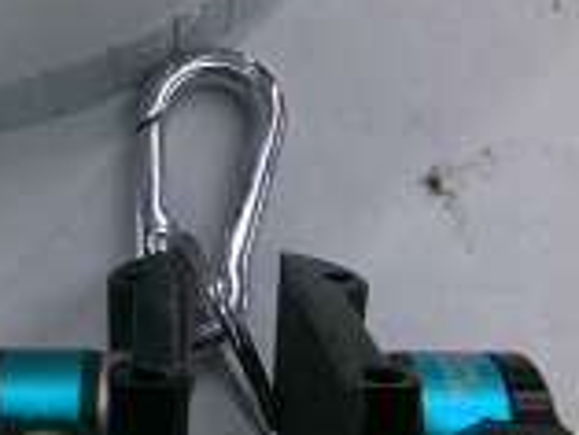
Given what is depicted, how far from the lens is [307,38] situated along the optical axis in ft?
0.450

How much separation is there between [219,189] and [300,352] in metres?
0.043

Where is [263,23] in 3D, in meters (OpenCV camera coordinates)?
(-0.005, -0.032, 0.136)

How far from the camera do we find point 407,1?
0.141 meters

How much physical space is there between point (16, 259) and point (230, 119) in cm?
4.1

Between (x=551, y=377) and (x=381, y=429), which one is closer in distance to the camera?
(x=381, y=429)

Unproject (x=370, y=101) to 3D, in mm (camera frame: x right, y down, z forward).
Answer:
(12, -19, 136)

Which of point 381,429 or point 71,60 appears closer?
point 381,429

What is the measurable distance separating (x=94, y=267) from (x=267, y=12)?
0.051 metres

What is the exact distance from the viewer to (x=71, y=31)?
0.386 feet

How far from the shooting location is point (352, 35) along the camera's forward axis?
0.138m

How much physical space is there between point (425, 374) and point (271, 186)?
0.172 ft

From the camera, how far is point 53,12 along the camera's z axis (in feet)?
0.385

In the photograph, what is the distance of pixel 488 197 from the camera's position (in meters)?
0.135

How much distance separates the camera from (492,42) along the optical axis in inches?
5.59

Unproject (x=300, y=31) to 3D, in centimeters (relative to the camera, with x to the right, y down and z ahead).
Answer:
(0.1, -3.1, 13.7)

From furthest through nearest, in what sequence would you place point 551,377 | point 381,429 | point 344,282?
1. point 551,377
2. point 344,282
3. point 381,429

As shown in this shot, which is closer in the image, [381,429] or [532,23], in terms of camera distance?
[381,429]

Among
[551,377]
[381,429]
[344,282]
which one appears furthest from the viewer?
[551,377]

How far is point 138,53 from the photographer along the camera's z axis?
123mm

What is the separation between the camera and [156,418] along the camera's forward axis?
7.2 cm

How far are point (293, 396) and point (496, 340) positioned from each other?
47 mm
